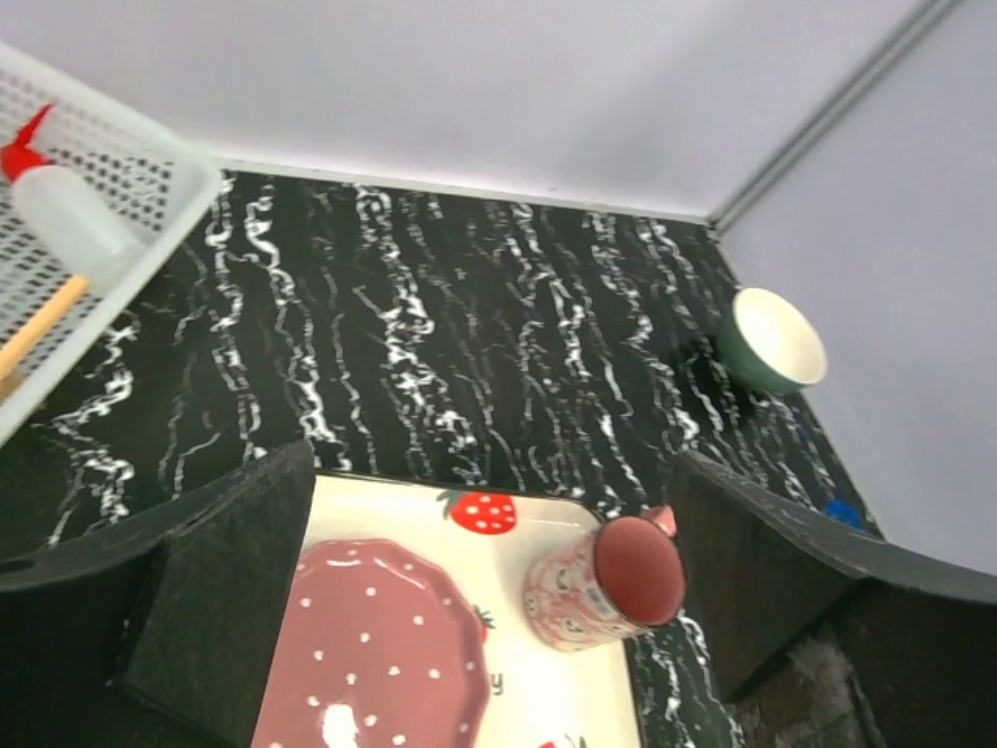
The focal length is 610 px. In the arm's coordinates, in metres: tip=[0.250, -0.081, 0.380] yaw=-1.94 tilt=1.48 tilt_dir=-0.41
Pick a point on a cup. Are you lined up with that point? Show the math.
Cup: pixel (614, 585)
Where the gripper would land if lowered vertically: (275, 677)
Offset right in the image: about 0.212 m
Offset up in the image: about 0.063 m
Image right, in the arm's axes = (cos(yaw), sin(yaw)) = (cos(-1.94), sin(-1.94)) = (-0.361, -0.933)
Image up, in the arm's axes = (-sin(yaw), cos(yaw)) = (0.933, -0.361)
Move = offset right * image right + offset up * image up = 0.212 * (-0.361, -0.933) + 0.063 * (0.933, -0.361) = (-0.018, -0.221) m
Goal = tip + move = (0.250, -0.081) + (-0.018, -0.221) = (0.232, -0.302) m
Distance to move = sqrt((-0.018)^2 + (-0.221)^2) = 0.222 m
Lined up (within 0.02 m)? 0.222 >= 0.02, so no
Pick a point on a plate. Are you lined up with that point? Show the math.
Plate: pixel (379, 658)
Where the gripper would land if lowered vertically: (275, 677)
Offset right in the image: about 0.069 m
Offset up in the image: about 0.017 m
Image right, in the arm's axes = (cos(yaw), sin(yaw)) = (cos(-1.94), sin(-1.94)) = (-0.361, -0.933)
Image up, in the arm's axes = (-sin(yaw), cos(yaw)) = (0.933, -0.361)
Move = offset right * image right + offset up * image up = 0.069 * (-0.361, -0.933) + 0.017 * (0.933, -0.361) = (-0.009, -0.071) m
Goal = tip + move = (0.250, -0.081) + (-0.009, -0.071) = (0.241, -0.152) m
Distance to move = sqrt((-0.009)^2 + (-0.071)^2) = 0.072 m
Lined up (within 0.02 m)? 0.072 >= 0.02, so no
